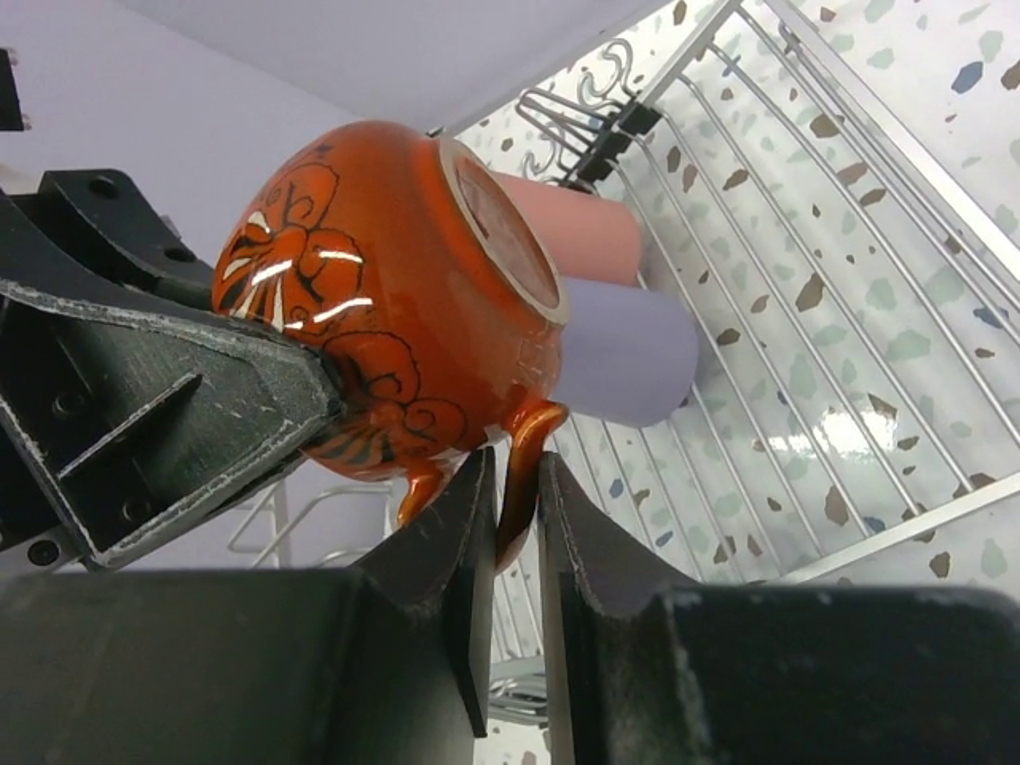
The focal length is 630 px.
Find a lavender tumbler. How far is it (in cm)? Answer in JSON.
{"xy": [628, 335], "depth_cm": 33.2}
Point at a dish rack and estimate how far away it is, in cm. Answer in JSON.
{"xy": [851, 295], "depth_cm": 34.9}
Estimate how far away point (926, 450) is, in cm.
31.1
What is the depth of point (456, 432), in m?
0.13
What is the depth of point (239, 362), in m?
0.12
